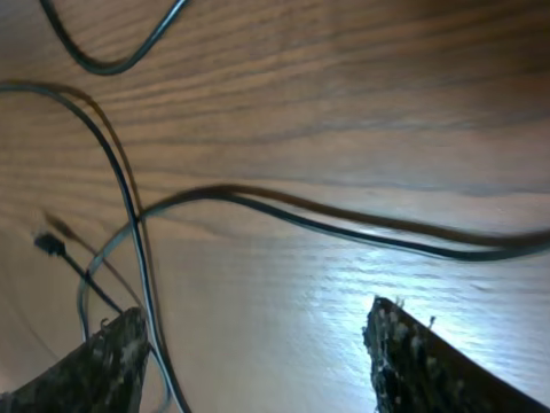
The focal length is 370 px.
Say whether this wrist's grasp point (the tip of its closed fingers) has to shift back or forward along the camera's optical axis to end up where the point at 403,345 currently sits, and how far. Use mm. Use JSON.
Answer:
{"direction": "back", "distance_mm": 21}

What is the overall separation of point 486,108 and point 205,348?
0.668 ft

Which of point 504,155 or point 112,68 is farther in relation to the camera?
point 112,68

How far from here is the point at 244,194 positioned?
195mm

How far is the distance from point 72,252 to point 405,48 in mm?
266

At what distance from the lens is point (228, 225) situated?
0.205 m

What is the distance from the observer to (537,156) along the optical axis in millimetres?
137

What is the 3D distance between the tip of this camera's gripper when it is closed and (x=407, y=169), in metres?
0.101

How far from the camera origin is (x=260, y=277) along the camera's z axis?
205 mm

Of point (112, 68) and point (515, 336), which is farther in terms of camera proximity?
point (112, 68)

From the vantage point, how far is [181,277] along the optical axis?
0.763ft

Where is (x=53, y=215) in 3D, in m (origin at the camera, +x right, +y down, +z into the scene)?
(-0.173, 0.007, 0.276)

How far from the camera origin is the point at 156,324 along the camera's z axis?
257 millimetres

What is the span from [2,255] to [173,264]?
0.715 feet

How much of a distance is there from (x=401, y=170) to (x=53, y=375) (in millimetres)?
140

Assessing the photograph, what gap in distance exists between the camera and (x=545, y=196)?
140mm

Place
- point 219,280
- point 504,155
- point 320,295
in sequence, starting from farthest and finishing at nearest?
point 219,280
point 320,295
point 504,155

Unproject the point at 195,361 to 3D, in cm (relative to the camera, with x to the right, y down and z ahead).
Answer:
(-5.5, 10.6, 25.0)

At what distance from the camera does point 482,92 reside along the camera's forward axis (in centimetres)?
13.9

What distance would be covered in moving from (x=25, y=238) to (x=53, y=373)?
0.302 meters

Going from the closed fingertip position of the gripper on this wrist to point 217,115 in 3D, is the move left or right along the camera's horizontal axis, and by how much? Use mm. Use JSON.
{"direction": "left", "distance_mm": 22}

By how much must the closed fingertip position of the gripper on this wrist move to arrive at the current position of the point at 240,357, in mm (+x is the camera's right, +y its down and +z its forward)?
(-14, 59, 135)

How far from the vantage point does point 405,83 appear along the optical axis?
0.488 feet

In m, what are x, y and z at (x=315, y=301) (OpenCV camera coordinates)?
(0.020, 0.049, 0.194)

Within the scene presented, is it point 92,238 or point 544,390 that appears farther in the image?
point 92,238

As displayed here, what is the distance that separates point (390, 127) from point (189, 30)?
0.109 metres

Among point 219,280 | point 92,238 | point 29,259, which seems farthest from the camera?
point 29,259
